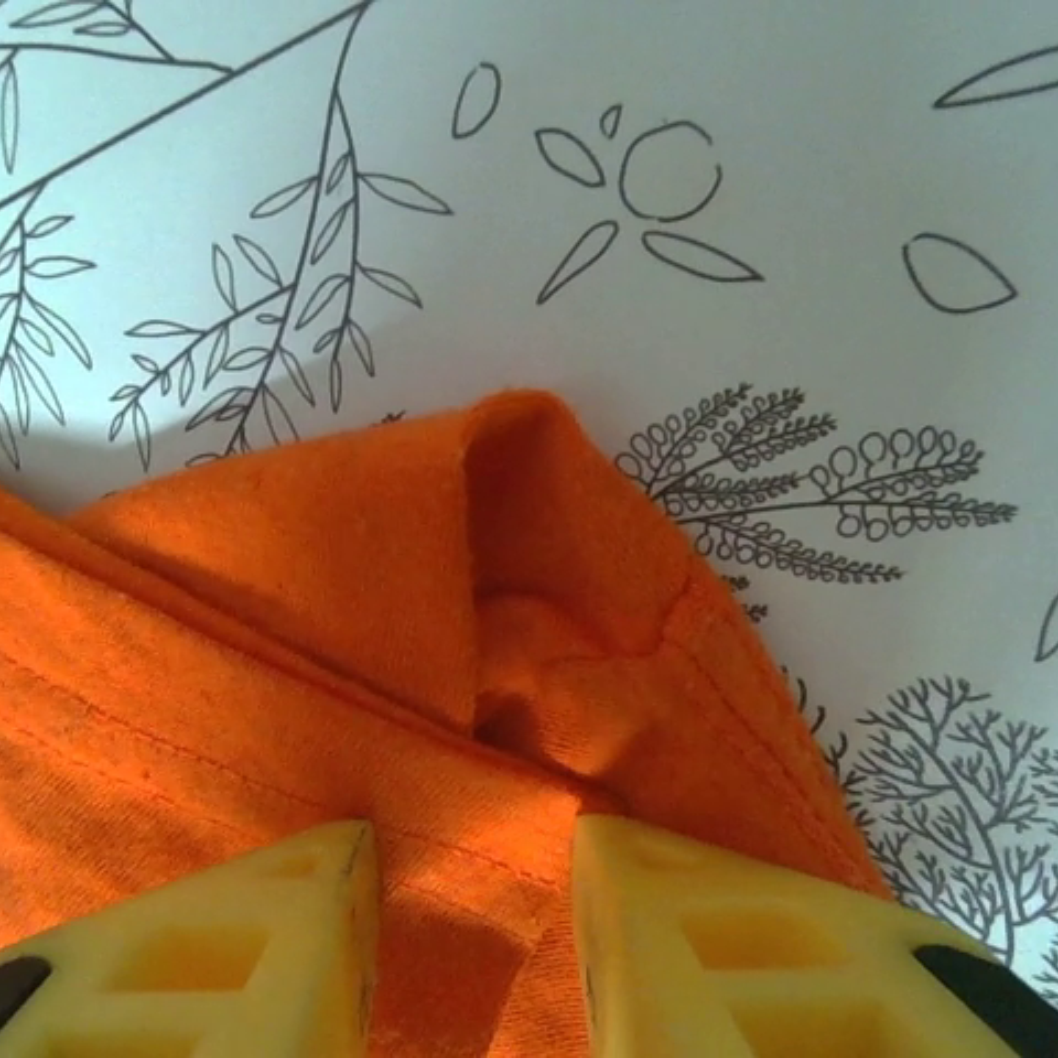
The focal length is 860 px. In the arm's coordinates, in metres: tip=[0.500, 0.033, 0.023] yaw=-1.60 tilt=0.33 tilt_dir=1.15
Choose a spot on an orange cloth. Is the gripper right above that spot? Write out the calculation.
Orange cloth: pixel (430, 627)
Going straight down, the gripper lands at: (475, 856)
Offset right in the image ~ -0.005 m
Offset up in the image ~ 0.027 m
Image right, in the arm's axes = (cos(yaw), sin(yaw)) = (cos(-1.60), sin(-1.60)) = (-0.029, -1.000)
Image up, in the arm's axes = (-sin(yaw), cos(yaw)) = (1.000, -0.029)
Move = offset right * image right + offset up * image up = -0.005 * (-0.029, -1.000) + 0.027 * (1.000, -0.029) = (0.027, 0.004) m
Goal = tip + move = (0.500, 0.033) + (0.027, 0.004) = (0.527, 0.037) m
Distance to move = sqrt(0.027**2 + 0.004**2) = 0.027 m
Lined up (within 0.02 m)? 0.027 >= 0.02, so no
